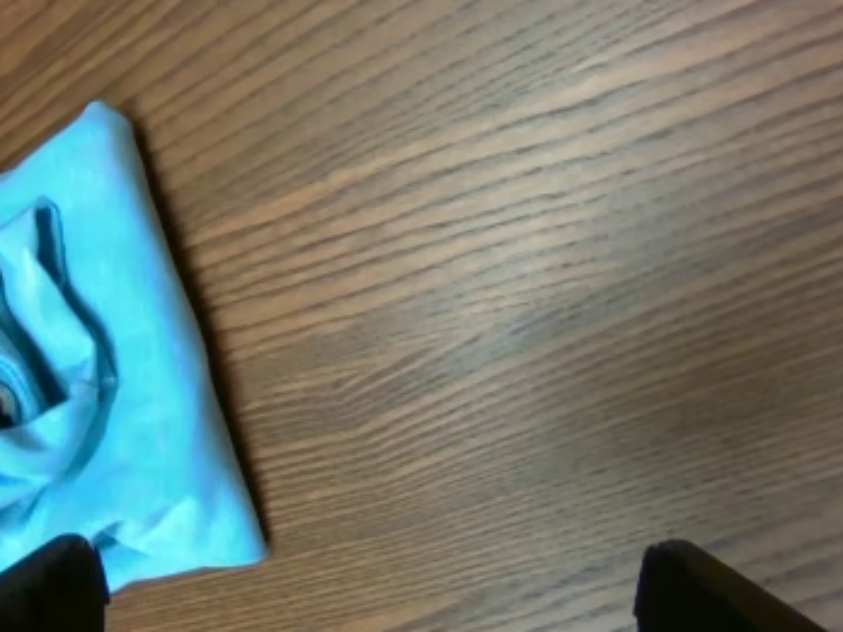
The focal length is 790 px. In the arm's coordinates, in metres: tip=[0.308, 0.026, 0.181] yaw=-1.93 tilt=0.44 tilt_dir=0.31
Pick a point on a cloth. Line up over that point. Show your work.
Cloth: pixel (1, 424)
Where the gripper would land: (522, 346)
Gap right in the image ~ -0.202 m
Gap up in the image ~ -0.039 m
Image right, in the arm's axes = (cos(yaw), sin(yaw)) = (cos(-1.93), sin(-1.93)) = (-0.352, -0.936)
Image up, in the arm's axes = (-sin(yaw), cos(yaw)) = (0.936, -0.352)
Move = gap right * image right + gap up * image up = -0.202 * (-0.352, -0.936) + (-0.039) * (0.936, -0.352) = (0.035, 0.203) m
Target = tip + move = (0.308, 0.026) + (0.035, 0.203) = (0.343, 0.229) m
Length of the move = sqrt(0.035**2 + 0.203**2) = 0.206 m
Lined up to begin with (within 0.02 m)? 0.206 >= 0.02, so no
